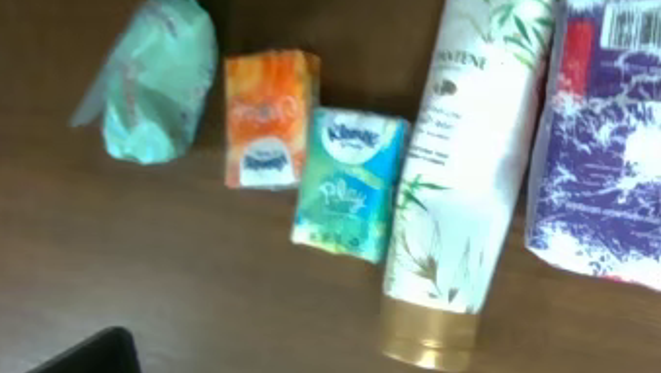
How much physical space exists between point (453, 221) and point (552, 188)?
5.9 centimetres

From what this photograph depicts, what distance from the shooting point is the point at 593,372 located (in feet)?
0.982

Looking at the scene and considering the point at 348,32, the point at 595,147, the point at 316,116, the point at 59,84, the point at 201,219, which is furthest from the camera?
the point at 59,84

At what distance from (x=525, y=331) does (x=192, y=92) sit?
0.237 metres

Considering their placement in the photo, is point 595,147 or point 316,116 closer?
point 595,147

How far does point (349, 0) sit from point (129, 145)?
0.520 feet

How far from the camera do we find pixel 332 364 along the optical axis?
36.7cm

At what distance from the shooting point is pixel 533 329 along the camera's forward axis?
314mm

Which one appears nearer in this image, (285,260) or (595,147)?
(595,147)

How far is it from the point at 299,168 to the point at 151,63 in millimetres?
111

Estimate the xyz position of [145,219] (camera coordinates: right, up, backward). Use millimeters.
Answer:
(-118, -20, -436)

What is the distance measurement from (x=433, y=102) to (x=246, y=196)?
14.8 cm

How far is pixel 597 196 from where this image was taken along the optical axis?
0.806ft

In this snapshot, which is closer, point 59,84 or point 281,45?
point 281,45

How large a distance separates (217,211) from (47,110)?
16.8 centimetres

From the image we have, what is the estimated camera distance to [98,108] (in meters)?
0.435

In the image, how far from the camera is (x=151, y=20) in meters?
0.376

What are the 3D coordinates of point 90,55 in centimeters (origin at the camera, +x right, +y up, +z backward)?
(-16.7, 9.3, -46.8)

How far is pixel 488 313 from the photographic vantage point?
32.5 cm

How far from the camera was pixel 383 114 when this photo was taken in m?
0.358

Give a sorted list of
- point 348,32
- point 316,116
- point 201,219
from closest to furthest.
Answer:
1. point 316,116
2. point 348,32
3. point 201,219

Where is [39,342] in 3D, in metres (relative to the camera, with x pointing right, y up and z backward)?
(-0.196, -0.105, -0.474)

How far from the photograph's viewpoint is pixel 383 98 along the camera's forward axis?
0.359 metres
